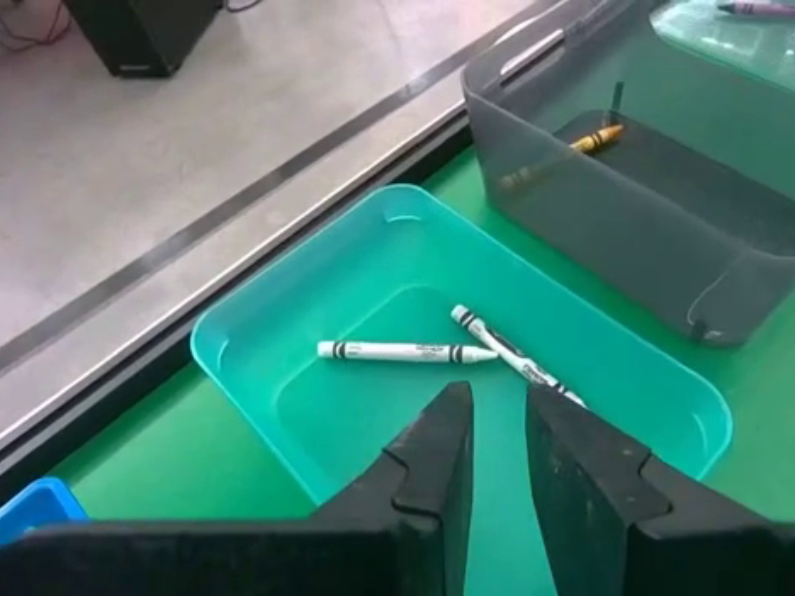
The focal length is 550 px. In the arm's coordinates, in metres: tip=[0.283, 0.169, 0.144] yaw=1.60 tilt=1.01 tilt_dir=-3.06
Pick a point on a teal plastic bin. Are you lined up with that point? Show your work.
Teal plastic bin: at (371, 281)
Spot straight below the gripper: (505, 574)
Gap right in the picture ≈ -0.064 m
Gap up in the picture ≈ 0.141 m
Picture right, in the arm's axes = (cos(yaw), sin(yaw)) = (cos(1.60), sin(1.60)) = (-0.029, 1.000)
Picture up, in the arm's axes = (-sin(yaw), cos(yaw)) = (-1.000, -0.029)
Move = gap right * picture right + gap up * picture up = -0.064 * (-0.029, 1.000) + 0.141 * (-1.000, -0.029) = (-0.139, -0.068) m
Goal = tip + move = (0.283, 0.169) + (-0.139, -0.068) = (0.144, 0.101) m
Distance to move = sqrt((-0.139)^2 + (-0.068)^2) = 0.155 m
Lined up (within 0.02 m)? 0.155 >= 0.02, so no
